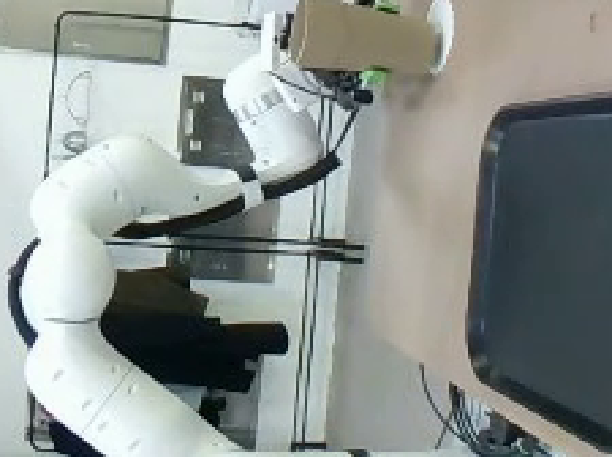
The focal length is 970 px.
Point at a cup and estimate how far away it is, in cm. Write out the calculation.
Pixel: (335, 36)
Edge pixels: (291, 28), (438, 57)
Size in pixels = √((438 - 291)² + (57 - 28)²) = 150 px
True size ≈ 17.8 cm
Distance = focal length × true size / size in pixels = 970 × 17.8 / 150 = 115.1 cm
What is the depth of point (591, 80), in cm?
76.6
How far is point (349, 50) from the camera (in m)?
1.109
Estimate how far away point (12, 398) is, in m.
4.696
